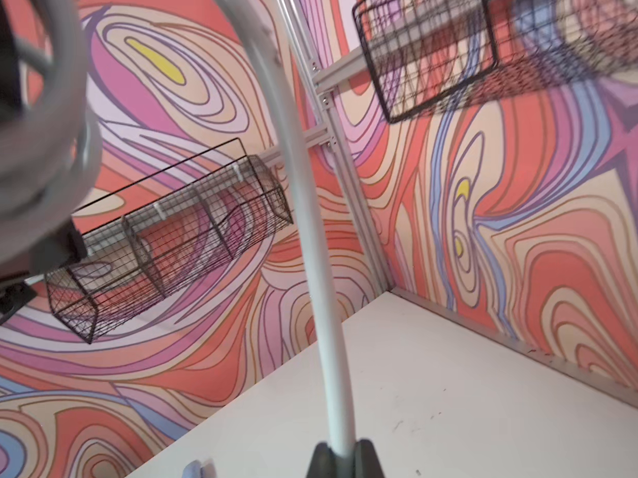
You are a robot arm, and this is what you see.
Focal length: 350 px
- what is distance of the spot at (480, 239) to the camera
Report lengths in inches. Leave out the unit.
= 21.2
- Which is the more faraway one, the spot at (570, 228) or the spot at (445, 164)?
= spot at (445, 164)
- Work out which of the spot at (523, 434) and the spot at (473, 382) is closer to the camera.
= spot at (523, 434)
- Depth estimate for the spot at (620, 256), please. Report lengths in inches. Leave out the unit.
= 14.5
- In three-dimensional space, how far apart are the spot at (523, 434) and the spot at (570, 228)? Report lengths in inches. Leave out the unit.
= 9.5
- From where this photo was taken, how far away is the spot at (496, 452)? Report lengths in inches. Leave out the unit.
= 15.1
